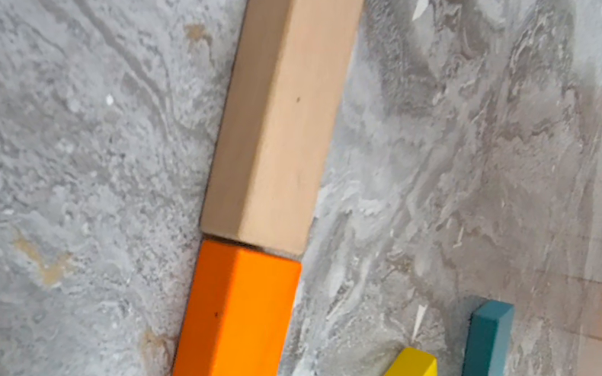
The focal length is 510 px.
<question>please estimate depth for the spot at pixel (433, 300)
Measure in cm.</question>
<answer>About 27 cm.</answer>
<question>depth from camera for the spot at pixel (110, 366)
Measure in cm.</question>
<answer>About 11 cm.</answer>
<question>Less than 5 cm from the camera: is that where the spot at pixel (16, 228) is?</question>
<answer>Nope.</answer>
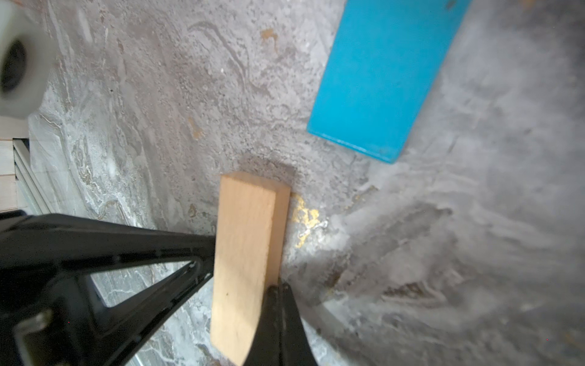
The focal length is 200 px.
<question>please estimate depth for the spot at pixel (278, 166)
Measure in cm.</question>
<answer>About 9 cm.</answer>
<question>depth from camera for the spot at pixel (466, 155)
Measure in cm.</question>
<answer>About 6 cm.</answer>
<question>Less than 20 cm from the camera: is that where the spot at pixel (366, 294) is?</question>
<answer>Yep.</answer>
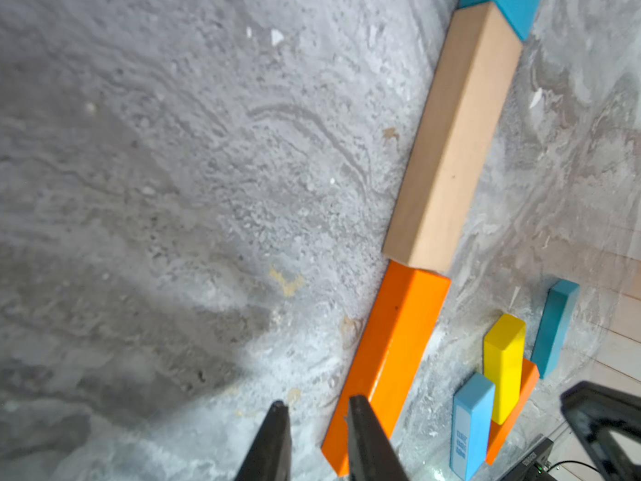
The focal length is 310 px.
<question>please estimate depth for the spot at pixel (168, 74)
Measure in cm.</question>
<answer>About 7 cm.</answer>
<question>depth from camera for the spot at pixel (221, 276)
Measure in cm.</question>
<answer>About 9 cm.</answer>
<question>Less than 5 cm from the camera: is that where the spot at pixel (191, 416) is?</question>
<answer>Nope.</answer>
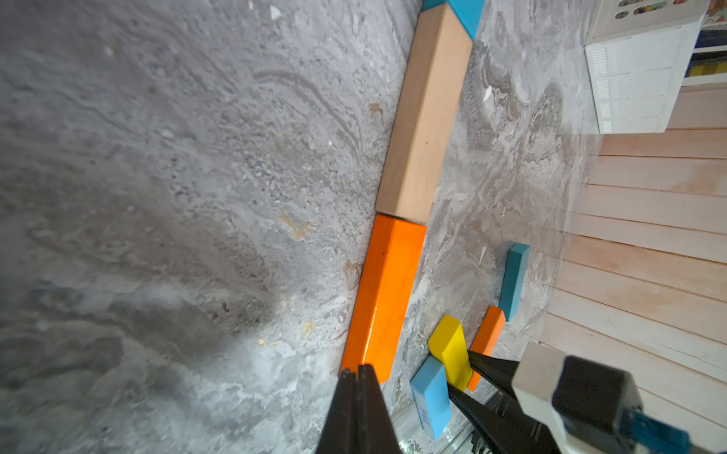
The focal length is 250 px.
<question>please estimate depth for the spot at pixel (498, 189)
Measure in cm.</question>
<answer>About 23 cm.</answer>
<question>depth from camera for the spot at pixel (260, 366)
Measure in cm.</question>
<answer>About 11 cm.</answer>
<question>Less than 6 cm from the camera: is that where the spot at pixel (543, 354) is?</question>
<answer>Nope.</answer>
